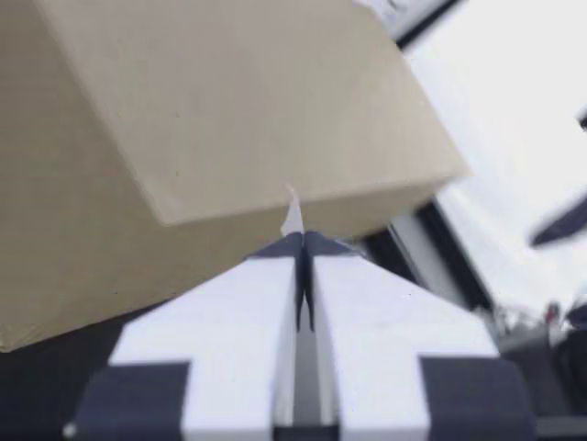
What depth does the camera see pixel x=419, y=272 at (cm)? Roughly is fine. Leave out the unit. 59
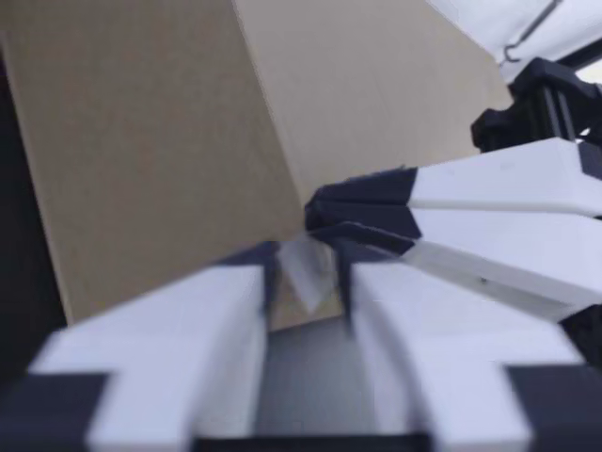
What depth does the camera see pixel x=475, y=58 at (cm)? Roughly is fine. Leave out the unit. 46
